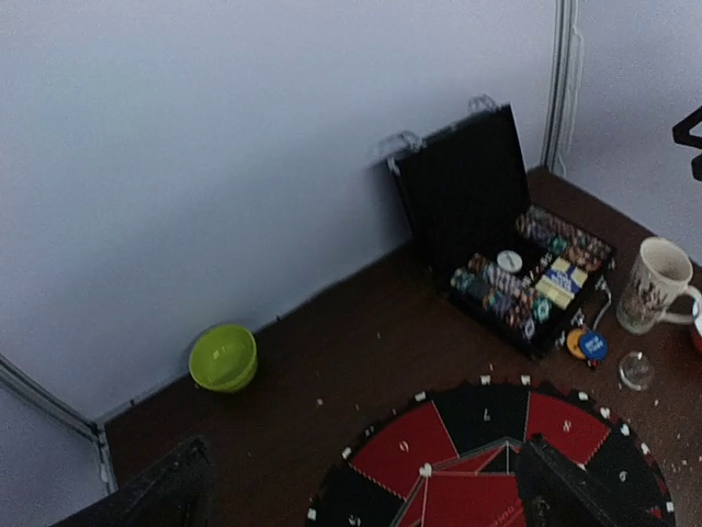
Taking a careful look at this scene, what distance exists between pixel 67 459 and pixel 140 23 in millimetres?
627

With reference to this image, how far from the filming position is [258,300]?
0.588 m

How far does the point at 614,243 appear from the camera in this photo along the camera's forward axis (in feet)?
2.058

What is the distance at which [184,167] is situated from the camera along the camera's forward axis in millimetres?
406

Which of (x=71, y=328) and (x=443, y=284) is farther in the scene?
(x=443, y=284)

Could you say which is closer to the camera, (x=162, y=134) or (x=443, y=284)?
(x=162, y=134)

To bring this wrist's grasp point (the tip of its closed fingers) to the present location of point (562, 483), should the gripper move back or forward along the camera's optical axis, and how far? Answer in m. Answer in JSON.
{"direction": "back", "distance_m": 0.027}

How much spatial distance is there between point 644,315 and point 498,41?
53.3 centimetres

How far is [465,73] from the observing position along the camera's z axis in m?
0.560

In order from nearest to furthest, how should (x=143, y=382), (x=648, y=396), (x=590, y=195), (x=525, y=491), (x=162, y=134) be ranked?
(x=525, y=491) → (x=162, y=134) → (x=648, y=396) → (x=143, y=382) → (x=590, y=195)

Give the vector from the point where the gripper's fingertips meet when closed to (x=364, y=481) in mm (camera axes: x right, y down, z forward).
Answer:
(2, 208, 322)

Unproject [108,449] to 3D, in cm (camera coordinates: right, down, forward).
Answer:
(-42.7, 29.4, 47.2)

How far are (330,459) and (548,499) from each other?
42.4 cm

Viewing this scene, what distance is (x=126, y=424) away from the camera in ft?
1.642

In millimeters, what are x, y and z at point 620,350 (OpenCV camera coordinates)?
(404, 120, 474)

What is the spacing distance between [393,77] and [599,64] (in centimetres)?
50.9

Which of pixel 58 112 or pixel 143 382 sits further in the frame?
pixel 143 382

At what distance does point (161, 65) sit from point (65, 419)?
0.567m

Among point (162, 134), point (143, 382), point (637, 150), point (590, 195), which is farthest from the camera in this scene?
point (590, 195)

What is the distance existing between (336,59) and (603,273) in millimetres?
543

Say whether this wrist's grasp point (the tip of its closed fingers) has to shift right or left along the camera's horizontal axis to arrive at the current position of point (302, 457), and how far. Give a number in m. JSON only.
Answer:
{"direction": "left", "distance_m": 0.081}

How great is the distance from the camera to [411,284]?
63.1 centimetres

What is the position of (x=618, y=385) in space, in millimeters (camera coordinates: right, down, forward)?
(377, 164, 439)

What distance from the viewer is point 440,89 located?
0.554m

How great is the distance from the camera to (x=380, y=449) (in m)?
0.442

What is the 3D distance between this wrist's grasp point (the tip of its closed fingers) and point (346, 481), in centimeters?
38.6

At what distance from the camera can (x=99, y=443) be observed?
0.496 metres
